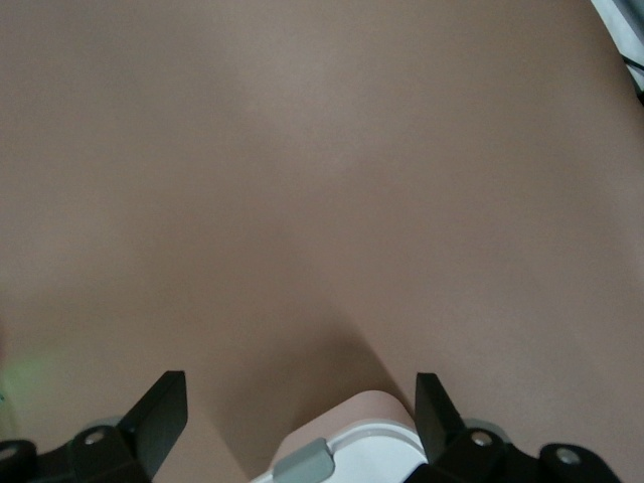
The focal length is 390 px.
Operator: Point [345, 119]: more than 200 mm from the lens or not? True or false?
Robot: True.
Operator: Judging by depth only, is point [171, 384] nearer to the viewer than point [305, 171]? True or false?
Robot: True.
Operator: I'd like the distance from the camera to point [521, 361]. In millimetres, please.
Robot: Roughly 516 mm.
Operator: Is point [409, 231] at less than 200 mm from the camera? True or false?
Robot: False.
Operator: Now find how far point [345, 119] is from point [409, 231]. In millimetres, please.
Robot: Roughly 171 mm.
